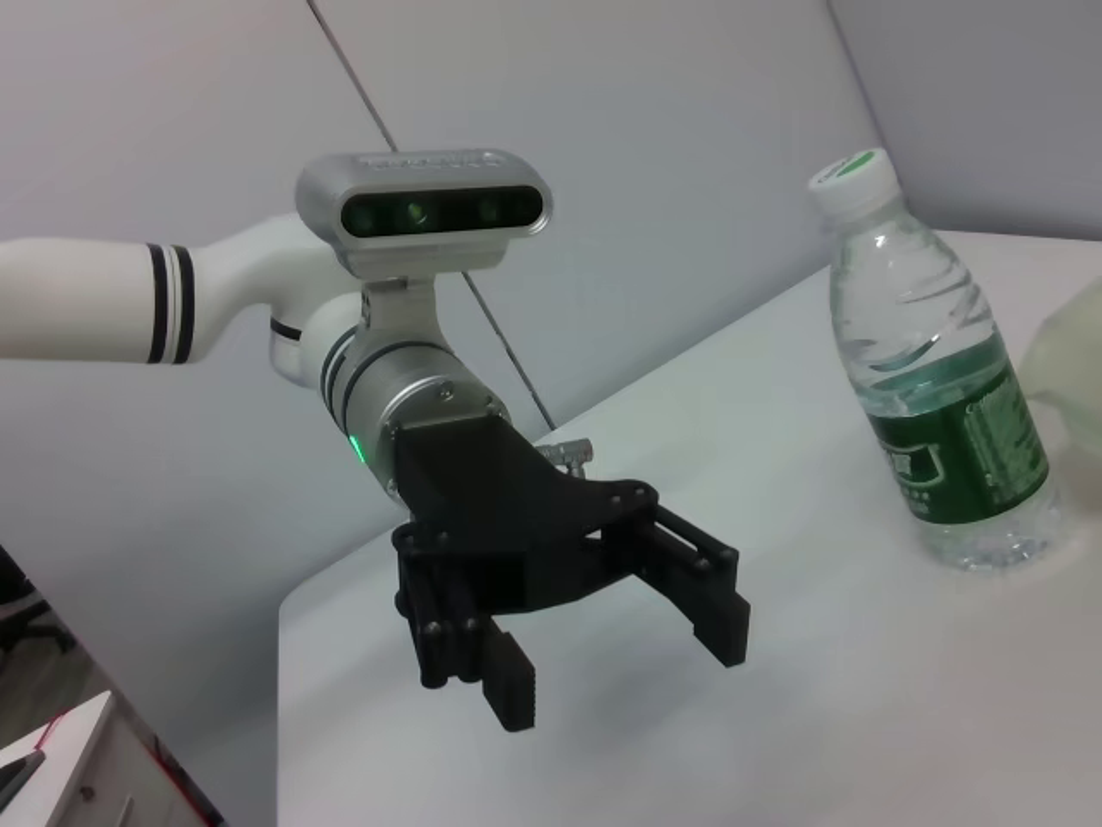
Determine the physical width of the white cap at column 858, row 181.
0.030 metres
